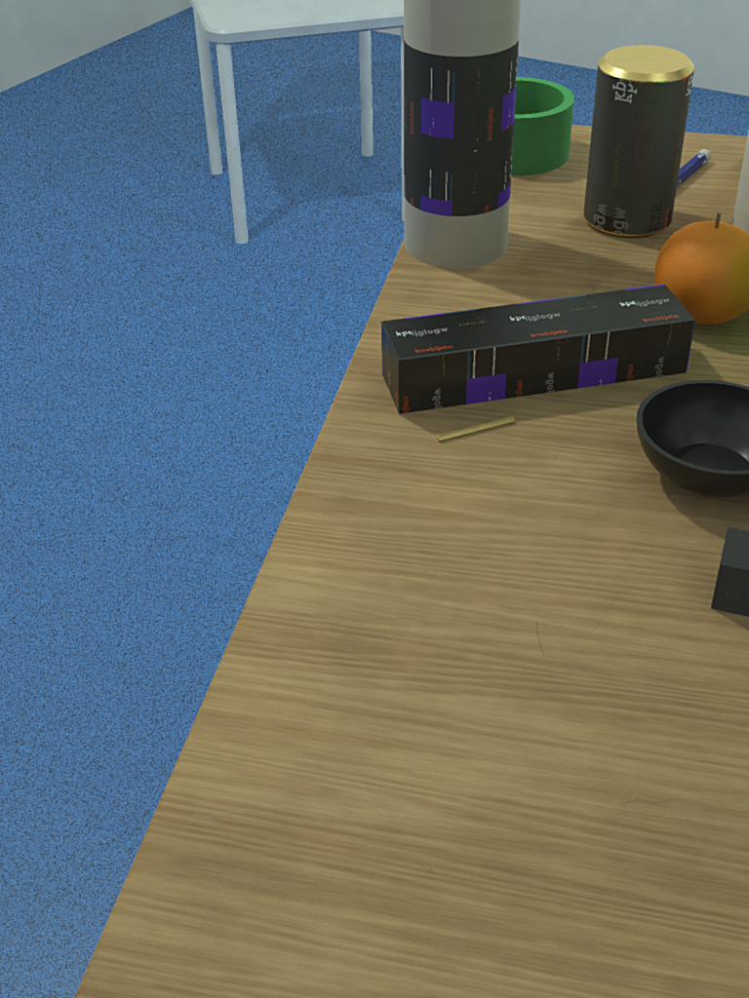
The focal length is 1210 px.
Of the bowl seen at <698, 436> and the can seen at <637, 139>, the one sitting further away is the can.
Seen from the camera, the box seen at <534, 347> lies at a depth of seventy-one centimetres.
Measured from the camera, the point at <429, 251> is eighty-six centimetres away.
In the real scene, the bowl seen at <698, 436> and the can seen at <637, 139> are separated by twenty-six centimetres, point to point.
